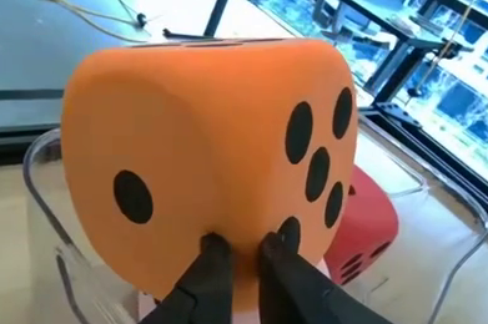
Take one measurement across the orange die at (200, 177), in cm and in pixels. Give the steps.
Physical size ≈ 10.2 cm
Opposite edges: (68, 185), (352, 169)
Size in pixels = √((352 - 68)² + (185 - 169)²) = 284 px
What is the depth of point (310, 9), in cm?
278.6
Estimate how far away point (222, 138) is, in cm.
9.4
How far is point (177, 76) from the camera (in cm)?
9.5
